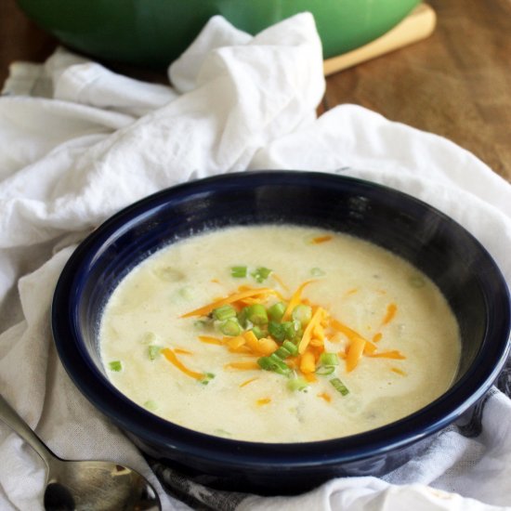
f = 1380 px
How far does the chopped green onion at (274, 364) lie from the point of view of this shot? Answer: around 52.5 cm
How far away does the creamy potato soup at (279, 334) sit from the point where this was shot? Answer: around 53.7 cm
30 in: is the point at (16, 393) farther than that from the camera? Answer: no
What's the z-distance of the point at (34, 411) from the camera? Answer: around 53.3 cm
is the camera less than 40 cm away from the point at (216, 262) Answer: no
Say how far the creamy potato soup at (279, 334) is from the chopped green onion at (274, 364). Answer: around 1.7 cm
